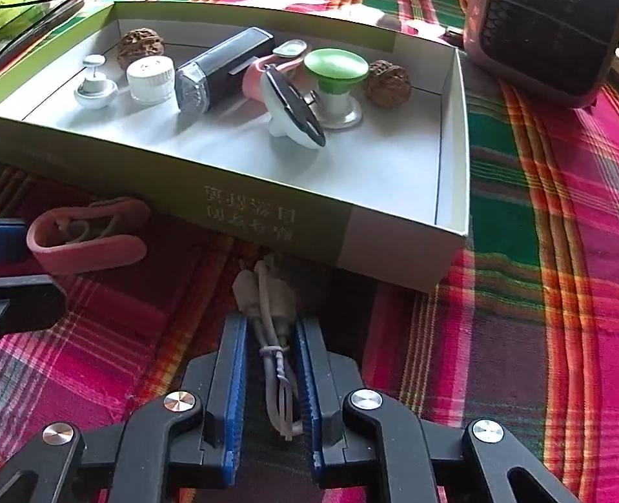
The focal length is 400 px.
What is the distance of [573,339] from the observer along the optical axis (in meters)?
0.139

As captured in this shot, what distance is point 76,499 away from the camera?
56mm

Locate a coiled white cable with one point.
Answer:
(270,308)

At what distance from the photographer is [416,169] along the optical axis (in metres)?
0.184

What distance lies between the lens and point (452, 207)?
141 mm

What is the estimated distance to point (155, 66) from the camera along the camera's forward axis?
19.2 centimetres

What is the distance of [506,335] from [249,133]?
0.490 feet

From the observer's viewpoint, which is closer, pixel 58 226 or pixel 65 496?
pixel 65 496

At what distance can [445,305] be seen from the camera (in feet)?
0.476

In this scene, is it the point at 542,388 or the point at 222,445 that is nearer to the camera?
the point at 222,445

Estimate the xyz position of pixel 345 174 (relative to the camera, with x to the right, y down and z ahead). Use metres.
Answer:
(0.016, -0.035, 0.178)

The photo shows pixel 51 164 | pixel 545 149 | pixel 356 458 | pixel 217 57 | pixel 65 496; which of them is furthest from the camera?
pixel 545 149

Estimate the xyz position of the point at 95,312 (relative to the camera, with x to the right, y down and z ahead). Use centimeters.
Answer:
(-7.8, 2.4, 13.0)

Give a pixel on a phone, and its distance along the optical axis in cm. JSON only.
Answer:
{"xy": [11, 40], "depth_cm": 25.2}

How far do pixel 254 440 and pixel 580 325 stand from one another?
0.141m

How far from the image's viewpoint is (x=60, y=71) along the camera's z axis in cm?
20.1

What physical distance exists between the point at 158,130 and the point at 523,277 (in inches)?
7.42

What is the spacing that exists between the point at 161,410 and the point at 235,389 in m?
0.018

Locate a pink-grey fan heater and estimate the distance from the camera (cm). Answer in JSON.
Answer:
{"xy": [550, 17], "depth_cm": 19.6}

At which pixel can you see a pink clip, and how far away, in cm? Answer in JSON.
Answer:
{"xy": [89, 237], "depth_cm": 13.3}

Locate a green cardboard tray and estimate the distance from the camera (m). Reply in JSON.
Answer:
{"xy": [257, 205], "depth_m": 0.132}

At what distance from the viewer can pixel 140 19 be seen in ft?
0.758
